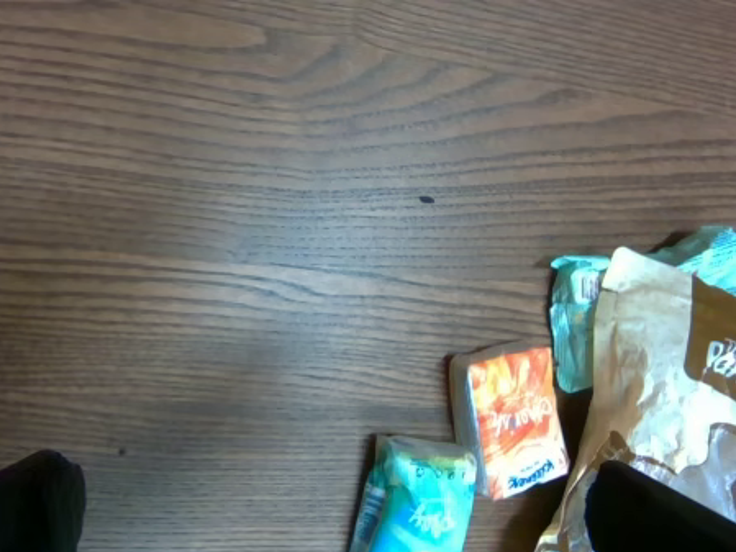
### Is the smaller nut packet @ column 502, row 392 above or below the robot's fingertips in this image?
In the image, the smaller nut packet @ column 502, row 392 is above the robot's fingertips.

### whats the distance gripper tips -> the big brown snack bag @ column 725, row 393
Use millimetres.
approx 252 millimetres

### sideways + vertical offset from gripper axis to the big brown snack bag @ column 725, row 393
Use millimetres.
The gripper should go 192 millimetres right and 84 millimetres down.

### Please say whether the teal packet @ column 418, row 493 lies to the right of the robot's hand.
Yes.

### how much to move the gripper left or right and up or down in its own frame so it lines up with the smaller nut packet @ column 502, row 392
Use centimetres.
To center the smaller nut packet @ column 502, row 392 on the tool axis, the gripper moves 8.9 centimetres right and 9.5 centimetres down.

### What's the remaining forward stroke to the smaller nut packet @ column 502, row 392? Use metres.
The smaller nut packet @ column 502, row 392: 0.157 metres.

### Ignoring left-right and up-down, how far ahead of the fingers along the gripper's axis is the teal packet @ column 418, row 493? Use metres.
It's 0.119 metres.

